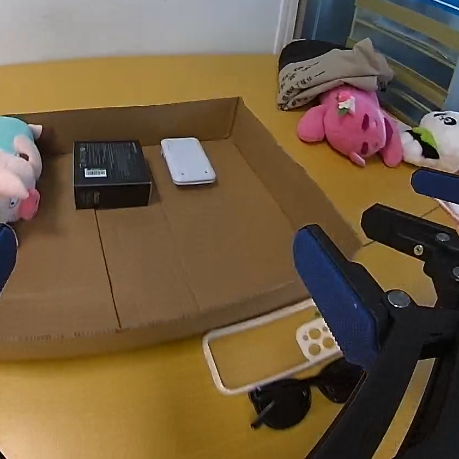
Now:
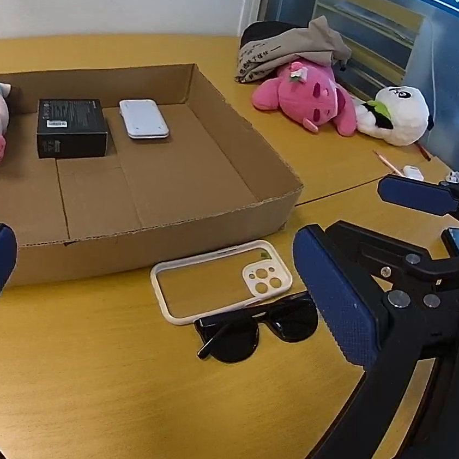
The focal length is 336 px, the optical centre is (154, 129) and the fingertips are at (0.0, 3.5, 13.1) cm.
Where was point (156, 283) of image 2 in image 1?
[209, 352]
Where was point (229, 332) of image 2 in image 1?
[283, 399]
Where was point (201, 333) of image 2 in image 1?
[255, 402]
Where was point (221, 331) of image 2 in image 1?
[275, 399]
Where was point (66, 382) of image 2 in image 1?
[117, 456]
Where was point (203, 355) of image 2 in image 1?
[256, 424]
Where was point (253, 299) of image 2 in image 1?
[306, 363]
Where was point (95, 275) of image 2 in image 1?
[145, 345]
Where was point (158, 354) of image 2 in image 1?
[209, 425]
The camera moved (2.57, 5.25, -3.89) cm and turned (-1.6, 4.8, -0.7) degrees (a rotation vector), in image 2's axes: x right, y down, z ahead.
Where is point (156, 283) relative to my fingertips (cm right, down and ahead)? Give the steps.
Match in image 1: (209, 352)
Lens distortion: too large to triangulate
Estimated depth ≈ 32.1 cm
Right of the camera ≈ 0.2 cm
Down from the camera ≈ 15.9 cm
Offset = (right, down, depth) − fingertips = (0.2, 15.9, 32.1) − (0.0, 3.5, 13.1) = (0.2, 12.4, 19.0) cm
Is that point where the fingertips would close? no
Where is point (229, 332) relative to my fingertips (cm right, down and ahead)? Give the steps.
Match in image 1: (283, 399)
Lens distortion: too large to triangulate
Estimated depth ≈ 27.5 cm
Right of the camera ≈ 7.2 cm
Down from the camera ≈ 19.6 cm
Offset = (right, down, depth) − fingertips = (7.2, 19.6, 27.5) − (0.0, 3.5, 13.1) = (7.2, 16.1, 14.4) cm
Is that point where the fingertips would close? no
